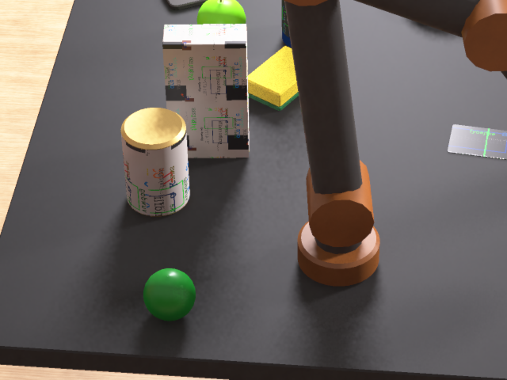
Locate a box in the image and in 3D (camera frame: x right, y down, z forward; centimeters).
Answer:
(209, 86), at (-5.1, -12.0, 195.5)

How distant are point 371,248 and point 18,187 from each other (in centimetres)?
43.8

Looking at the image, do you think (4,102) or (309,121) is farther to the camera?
(4,102)

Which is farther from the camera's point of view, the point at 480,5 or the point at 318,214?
the point at 318,214

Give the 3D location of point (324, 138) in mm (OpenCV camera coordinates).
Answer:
(74, -53, 1739)

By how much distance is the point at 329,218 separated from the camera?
70.77 inches

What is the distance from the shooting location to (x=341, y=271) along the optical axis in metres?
1.839

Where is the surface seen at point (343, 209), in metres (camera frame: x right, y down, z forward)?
(0.096, 0.021, 1.789)

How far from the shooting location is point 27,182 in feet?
6.563

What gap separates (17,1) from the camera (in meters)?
3.502

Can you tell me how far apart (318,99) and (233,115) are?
0.294 m

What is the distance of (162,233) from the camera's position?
6.332 ft

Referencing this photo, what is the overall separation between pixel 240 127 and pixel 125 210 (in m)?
0.170

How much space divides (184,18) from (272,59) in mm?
176

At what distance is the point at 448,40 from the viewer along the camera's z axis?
2198 millimetres

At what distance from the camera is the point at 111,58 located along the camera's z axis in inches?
85.85

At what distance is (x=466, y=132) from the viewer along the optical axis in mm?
2055

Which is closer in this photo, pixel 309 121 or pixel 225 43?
pixel 309 121

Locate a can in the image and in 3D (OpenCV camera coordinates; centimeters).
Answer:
[155, 161], at (-11.0, -3.2, 189.0)
